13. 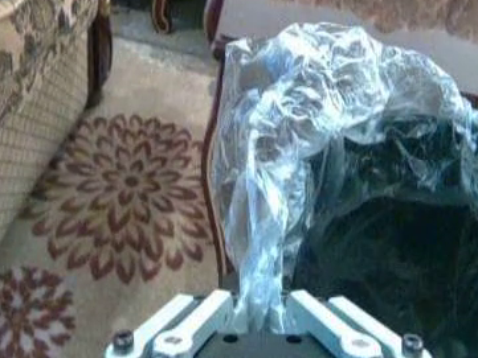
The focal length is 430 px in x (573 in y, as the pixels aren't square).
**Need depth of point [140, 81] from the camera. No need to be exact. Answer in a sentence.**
The camera is separated from point [140, 81] by 1.6 m.

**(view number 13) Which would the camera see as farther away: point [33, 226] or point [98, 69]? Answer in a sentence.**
Between point [33, 226] and point [98, 69], the more distant from the lens is point [98, 69].

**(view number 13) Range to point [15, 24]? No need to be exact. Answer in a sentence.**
Seen from the camera, point [15, 24] lies at a depth of 0.7 m.

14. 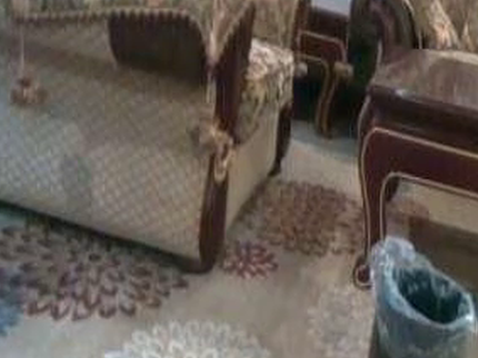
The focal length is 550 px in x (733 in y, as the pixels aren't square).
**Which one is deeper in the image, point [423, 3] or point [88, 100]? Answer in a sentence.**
Ranking point [88, 100] and point [423, 3] by depth, the farther comes out as point [423, 3].

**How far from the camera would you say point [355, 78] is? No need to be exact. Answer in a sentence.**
From the viewpoint of this photo, point [355, 78] is 2.8 m away.

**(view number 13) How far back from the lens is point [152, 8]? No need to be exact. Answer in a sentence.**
The range from the camera to point [152, 8] is 1.9 m.

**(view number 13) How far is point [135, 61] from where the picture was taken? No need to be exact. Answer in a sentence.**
The range from the camera to point [135, 61] is 1.7 m.

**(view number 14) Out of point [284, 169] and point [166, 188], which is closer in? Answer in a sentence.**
Depth-wise, of point [284, 169] and point [166, 188], the nearer is point [166, 188].

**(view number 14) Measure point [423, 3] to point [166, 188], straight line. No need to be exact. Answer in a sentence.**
The straight-line distance between point [423, 3] and point [166, 188] is 1.7 m.

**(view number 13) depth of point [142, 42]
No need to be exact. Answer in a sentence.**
Seen from the camera, point [142, 42] lies at a depth of 1.8 m.

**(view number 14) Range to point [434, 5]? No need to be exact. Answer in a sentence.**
Point [434, 5] has a depth from the camera of 2.7 m.

